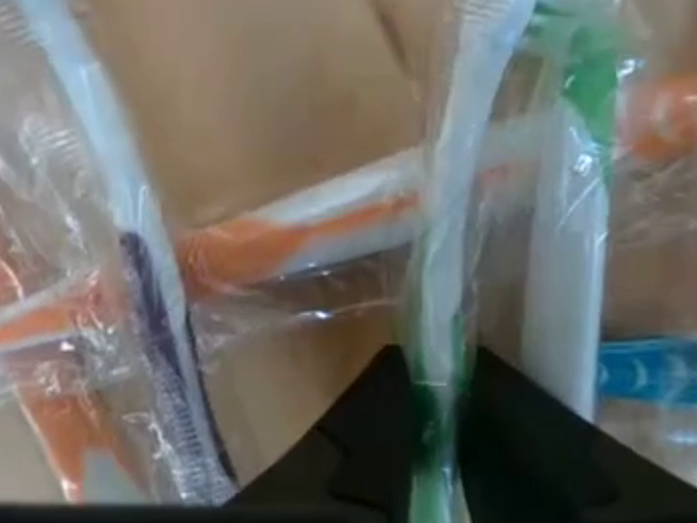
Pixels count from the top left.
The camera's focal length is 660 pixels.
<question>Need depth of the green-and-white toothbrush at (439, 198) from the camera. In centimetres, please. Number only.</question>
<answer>9.1</answer>
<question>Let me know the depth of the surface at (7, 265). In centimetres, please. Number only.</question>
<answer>10.9</answer>
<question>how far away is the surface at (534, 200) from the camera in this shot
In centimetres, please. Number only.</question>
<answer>9.1</answer>
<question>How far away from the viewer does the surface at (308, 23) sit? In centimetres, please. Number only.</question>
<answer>9.7</answer>
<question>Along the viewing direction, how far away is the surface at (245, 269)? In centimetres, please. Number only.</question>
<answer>10.1</answer>
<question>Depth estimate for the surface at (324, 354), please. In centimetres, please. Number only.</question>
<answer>10.7</answer>
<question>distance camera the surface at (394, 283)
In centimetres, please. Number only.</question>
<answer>9.9</answer>
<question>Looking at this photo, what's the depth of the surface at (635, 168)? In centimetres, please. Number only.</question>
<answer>9.1</answer>
